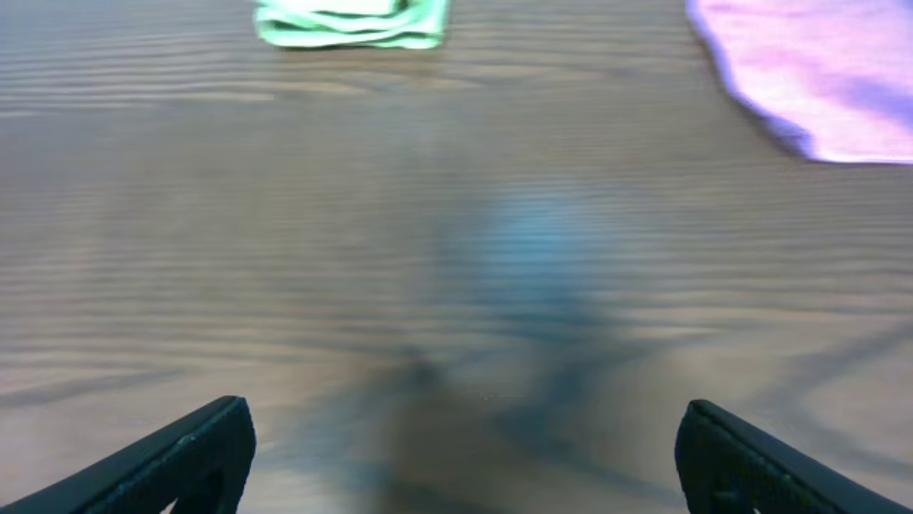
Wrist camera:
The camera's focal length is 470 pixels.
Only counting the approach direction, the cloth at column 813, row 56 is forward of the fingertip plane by 27 cm.
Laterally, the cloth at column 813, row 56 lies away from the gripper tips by 24 cm right.
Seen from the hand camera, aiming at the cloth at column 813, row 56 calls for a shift up.
